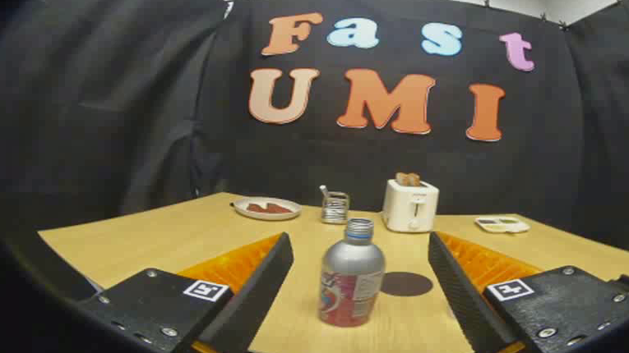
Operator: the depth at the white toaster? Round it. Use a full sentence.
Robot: In this image, the depth of the white toaster is roughly 63 cm.
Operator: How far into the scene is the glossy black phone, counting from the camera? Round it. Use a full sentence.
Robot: I can't answer that: there isn't a glossy black phone in the photo.
